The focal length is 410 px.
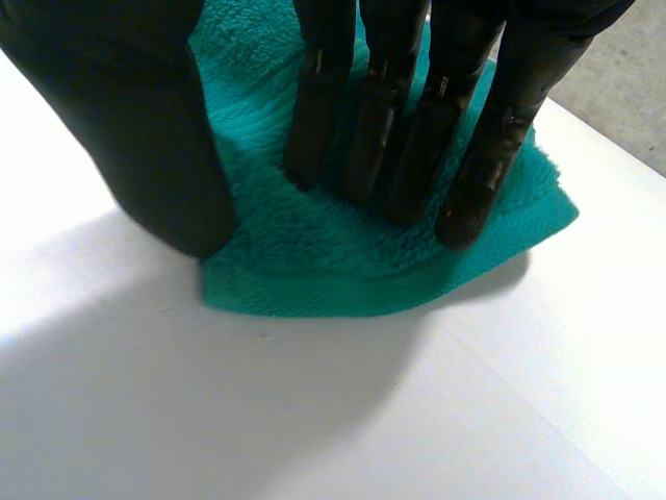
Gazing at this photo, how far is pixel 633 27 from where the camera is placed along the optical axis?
487mm

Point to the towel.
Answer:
(313,271)

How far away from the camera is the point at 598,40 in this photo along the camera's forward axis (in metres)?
0.510

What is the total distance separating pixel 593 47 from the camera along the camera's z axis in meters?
0.515

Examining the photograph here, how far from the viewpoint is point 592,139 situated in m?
0.505

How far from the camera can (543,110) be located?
51.4 centimetres

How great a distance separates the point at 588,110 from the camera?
54.1cm

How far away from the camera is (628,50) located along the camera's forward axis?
49.7 cm
